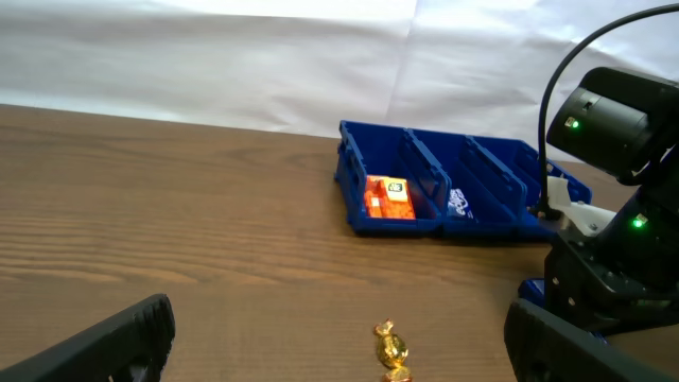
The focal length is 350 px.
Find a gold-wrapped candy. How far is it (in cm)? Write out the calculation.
Pixel: (393, 350)
Endpoints: (376, 353), (407, 349)
Size in pixels = sqrt((407 - 376)**2 + (353 - 349)**2) = 31 px
Physical size ~ 2.4 cm
Distance = focal length * physical size / size in pixels = 350 * 2.4 / 31 = 27.1 cm
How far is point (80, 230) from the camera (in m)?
0.330
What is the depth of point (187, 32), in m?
0.499
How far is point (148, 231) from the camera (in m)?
0.344
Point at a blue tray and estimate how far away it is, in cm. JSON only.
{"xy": [486, 166], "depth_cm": 45.3}
